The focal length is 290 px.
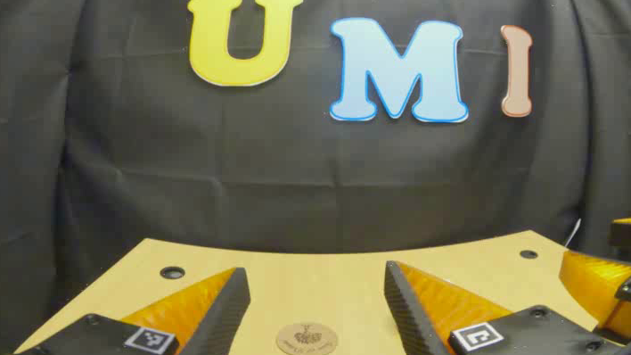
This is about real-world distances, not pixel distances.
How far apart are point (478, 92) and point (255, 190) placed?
0.780 meters

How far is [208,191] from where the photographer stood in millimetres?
795

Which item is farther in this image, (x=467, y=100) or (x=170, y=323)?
(x=467, y=100)

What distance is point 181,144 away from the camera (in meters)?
0.771

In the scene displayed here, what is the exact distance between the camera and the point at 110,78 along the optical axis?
2.366 feet

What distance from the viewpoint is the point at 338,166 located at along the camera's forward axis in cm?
79.9

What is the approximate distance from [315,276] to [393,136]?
0.477 meters

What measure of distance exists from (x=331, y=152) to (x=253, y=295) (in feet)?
1.552

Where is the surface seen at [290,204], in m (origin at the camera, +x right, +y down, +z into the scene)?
(-0.072, 0.089, 0.811)

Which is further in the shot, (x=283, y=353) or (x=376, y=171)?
(x=376, y=171)

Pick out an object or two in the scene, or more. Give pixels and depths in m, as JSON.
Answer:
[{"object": "round brown coaster", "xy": [307, 340], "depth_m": 0.424}]

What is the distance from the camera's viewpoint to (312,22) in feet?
2.384

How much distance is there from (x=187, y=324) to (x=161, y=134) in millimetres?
817

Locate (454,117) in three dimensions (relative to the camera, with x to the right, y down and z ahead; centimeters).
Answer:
(43.1, -19.6, 78.4)

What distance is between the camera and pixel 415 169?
80.9 cm

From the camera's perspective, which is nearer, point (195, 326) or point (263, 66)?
point (195, 326)

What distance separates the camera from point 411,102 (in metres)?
0.777

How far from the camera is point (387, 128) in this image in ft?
2.579
